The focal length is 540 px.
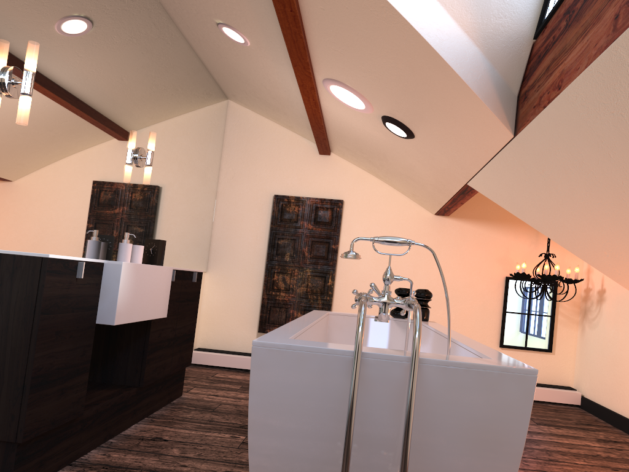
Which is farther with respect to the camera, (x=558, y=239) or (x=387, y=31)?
(x=558, y=239)

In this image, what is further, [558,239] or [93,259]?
[558,239]

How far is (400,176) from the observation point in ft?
14.5

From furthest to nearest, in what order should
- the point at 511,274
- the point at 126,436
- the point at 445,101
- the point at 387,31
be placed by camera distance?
the point at 511,274
the point at 126,436
the point at 445,101
the point at 387,31

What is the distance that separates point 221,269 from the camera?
5101 mm

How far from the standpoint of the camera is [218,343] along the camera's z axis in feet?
16.6

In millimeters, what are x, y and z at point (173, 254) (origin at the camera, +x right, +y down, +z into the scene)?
(-1076, -28, 4156)

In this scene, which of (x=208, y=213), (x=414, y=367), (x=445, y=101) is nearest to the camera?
(x=414, y=367)

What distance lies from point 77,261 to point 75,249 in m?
0.73

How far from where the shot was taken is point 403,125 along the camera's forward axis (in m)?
3.19

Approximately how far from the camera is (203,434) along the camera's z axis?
2847 millimetres

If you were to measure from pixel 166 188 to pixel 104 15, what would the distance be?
131 centimetres

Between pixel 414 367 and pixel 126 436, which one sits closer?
pixel 414 367

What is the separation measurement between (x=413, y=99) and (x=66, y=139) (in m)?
1.69

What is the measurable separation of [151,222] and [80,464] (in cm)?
178

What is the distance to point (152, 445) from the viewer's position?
8.49ft

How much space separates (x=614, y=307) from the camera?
417 centimetres

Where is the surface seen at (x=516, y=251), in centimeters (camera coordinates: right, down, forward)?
(181, -6, 489)

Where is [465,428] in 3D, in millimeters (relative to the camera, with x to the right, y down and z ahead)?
(431, 486, 1549)

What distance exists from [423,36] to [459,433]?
1.48 meters

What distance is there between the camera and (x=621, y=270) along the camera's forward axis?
2210 millimetres

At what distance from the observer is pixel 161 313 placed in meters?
2.80

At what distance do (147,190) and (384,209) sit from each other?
89.2 inches
